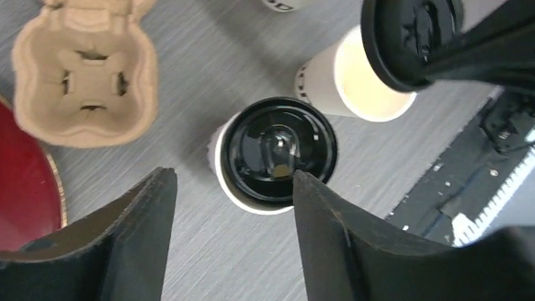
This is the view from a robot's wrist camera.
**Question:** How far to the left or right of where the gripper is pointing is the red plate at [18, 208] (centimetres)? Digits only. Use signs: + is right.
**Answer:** -20.3

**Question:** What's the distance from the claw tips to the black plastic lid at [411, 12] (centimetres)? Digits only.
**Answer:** 17.0

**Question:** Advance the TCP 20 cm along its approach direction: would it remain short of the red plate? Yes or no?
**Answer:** No.

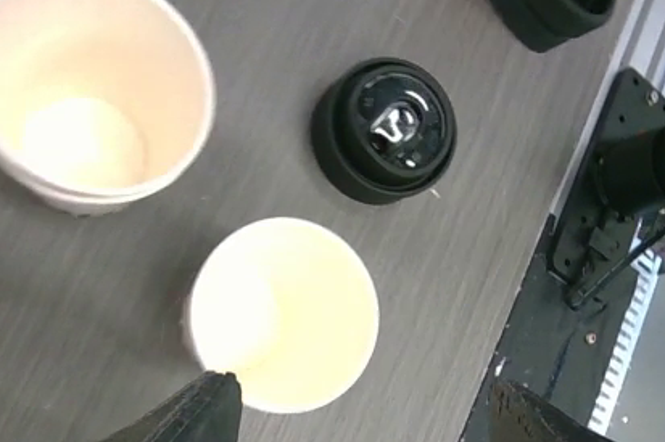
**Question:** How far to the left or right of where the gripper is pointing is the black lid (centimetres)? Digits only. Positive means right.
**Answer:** +1.2

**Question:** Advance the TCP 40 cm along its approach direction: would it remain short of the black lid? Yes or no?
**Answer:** No.

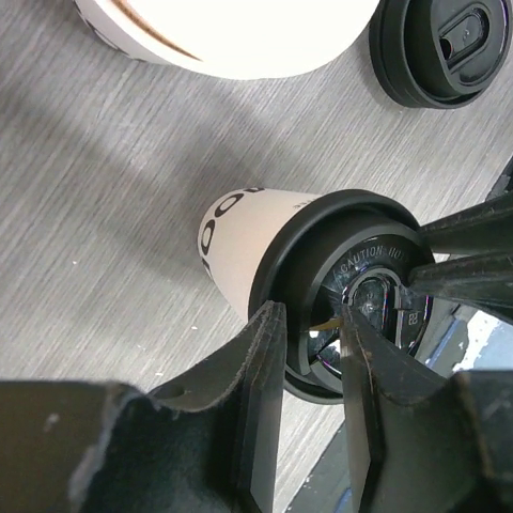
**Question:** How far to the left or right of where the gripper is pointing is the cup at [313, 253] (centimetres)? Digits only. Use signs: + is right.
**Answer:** +0.1

